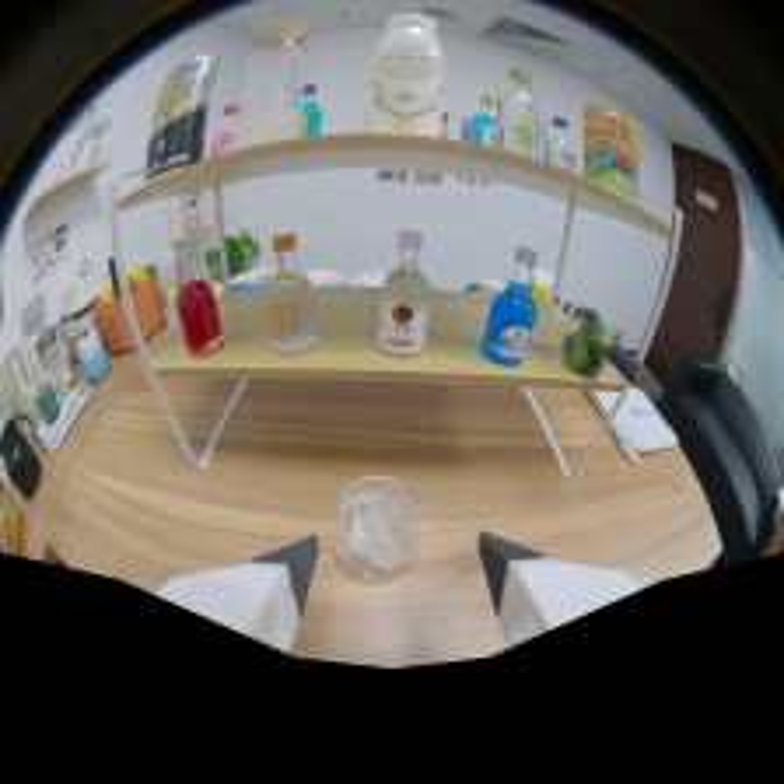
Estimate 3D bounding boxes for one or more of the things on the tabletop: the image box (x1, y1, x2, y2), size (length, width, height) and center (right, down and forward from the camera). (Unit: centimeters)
1. clear glass with ice: [332, 476, 416, 584], [7.4, 6.9, 7.6], [-1.3, 12.7, 24.8] cm

